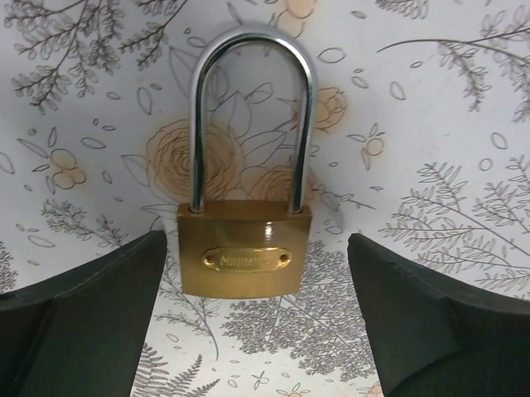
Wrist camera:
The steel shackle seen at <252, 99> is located 6.2 cm from the end effector's fingertips.
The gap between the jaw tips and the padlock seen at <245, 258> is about 1.2 cm.
